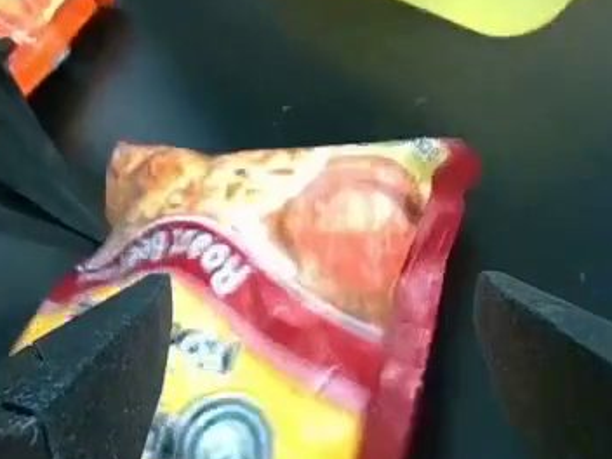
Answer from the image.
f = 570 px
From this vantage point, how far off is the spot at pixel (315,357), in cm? Roughly 13.8 cm from the viewpoint.
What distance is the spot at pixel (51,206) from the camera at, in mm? Looks like 189 mm.
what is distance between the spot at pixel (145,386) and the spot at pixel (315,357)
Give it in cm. 5.6 cm or so.
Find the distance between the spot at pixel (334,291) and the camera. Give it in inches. It's roughly 5.6 in from the lens.
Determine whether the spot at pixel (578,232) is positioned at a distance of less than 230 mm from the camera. yes
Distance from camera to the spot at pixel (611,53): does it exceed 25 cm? no
